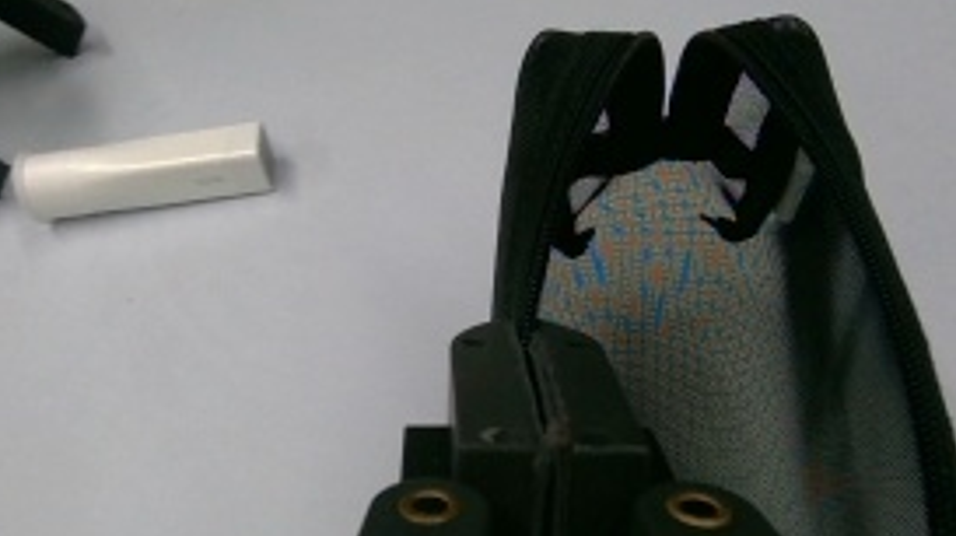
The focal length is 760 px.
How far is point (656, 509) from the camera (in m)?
0.071
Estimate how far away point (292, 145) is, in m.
0.294
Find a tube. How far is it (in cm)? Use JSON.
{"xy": [145, 173], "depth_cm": 26.7}
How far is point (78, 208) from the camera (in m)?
0.275
